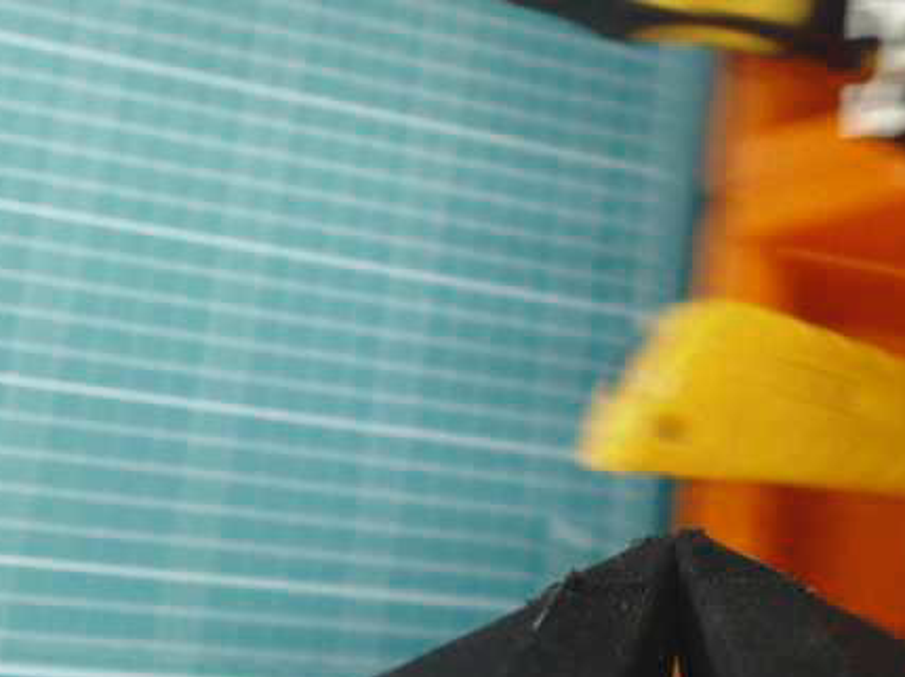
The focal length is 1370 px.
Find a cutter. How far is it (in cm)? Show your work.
Position in the image: (767, 400)
Opposite edges: (756, 481), (769, 307)
Apparent size = sqrt((769 - 756)^2 + (481 - 307)^2) = 174 px
True size: about 3.3 cm
Distance from the camera = focal length * true size / apparent size = 1370 * 3.3 / 174 = 26.0 cm
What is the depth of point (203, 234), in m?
0.395
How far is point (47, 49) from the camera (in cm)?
38.8
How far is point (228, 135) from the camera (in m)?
0.401
